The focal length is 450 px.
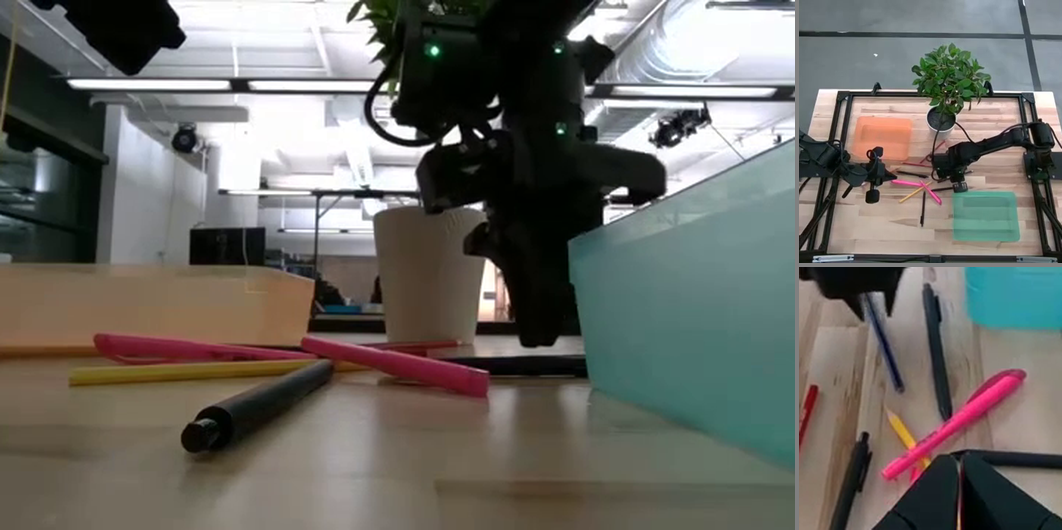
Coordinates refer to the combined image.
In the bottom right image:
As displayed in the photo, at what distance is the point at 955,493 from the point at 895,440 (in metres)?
0.246

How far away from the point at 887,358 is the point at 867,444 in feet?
0.262

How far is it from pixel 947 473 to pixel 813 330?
1.039ft

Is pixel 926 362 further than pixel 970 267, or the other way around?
pixel 926 362

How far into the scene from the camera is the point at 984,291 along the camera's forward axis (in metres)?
0.348

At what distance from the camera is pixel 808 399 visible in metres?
0.339

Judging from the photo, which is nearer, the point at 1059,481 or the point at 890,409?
the point at 1059,481

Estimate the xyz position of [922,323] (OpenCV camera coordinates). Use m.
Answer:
(-0.007, -0.065, 0.389)

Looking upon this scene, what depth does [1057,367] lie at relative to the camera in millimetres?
365

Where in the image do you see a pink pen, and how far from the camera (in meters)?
(954, 424), 0.322 meters

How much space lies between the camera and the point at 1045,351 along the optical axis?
1.227 feet

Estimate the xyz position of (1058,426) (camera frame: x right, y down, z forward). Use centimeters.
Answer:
(9.4, 2.1, 33.5)

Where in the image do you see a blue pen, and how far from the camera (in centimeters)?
(885, 345), 37.0 centimeters

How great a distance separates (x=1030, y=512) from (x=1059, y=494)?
246 mm

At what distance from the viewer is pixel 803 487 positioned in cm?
30.5

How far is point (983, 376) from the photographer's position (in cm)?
35.9

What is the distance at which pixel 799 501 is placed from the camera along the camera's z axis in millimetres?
300

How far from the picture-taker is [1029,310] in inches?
14.37

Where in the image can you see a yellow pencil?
[901, 433]

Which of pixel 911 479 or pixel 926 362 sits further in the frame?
pixel 926 362
